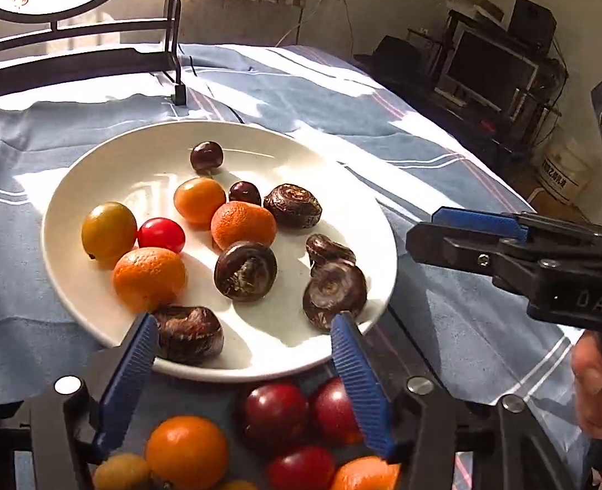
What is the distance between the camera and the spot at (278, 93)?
Close to 521 mm.

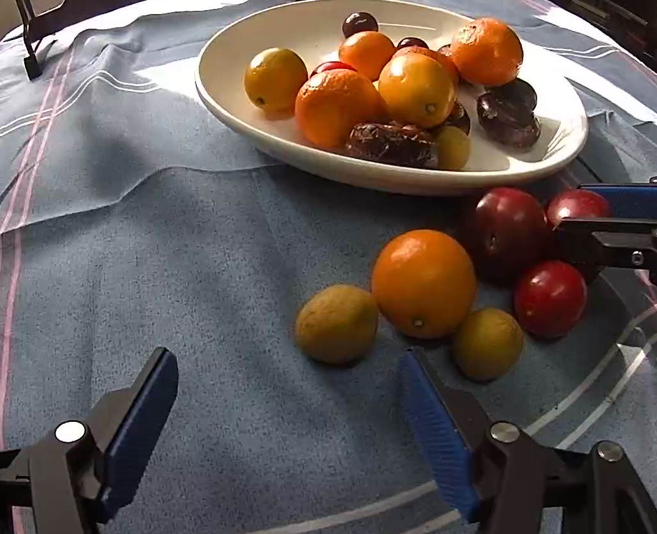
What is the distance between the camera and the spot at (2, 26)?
Close to 680 mm.

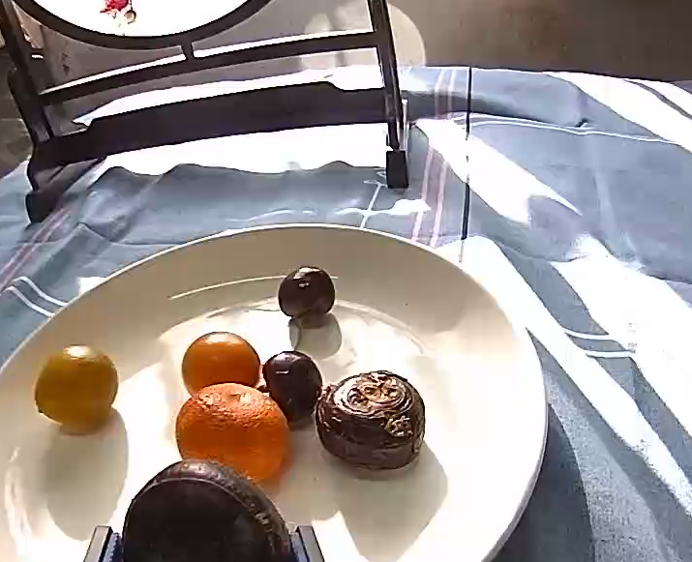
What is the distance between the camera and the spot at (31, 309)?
Close to 366 mm.

